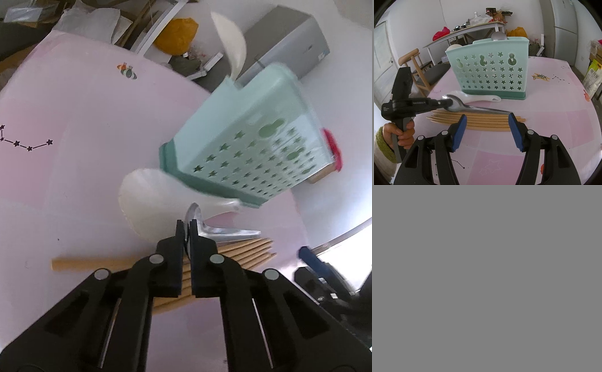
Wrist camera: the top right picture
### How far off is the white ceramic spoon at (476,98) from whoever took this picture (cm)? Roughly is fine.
Approximately 23 centimeters.

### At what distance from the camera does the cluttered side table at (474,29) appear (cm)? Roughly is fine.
Approximately 73 centimeters.

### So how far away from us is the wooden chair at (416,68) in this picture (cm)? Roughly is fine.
Approximately 43 centimeters.

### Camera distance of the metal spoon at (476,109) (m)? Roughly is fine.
Approximately 0.21 meters.

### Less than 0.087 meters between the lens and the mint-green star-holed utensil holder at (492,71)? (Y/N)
N.

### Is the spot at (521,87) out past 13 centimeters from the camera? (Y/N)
Y.

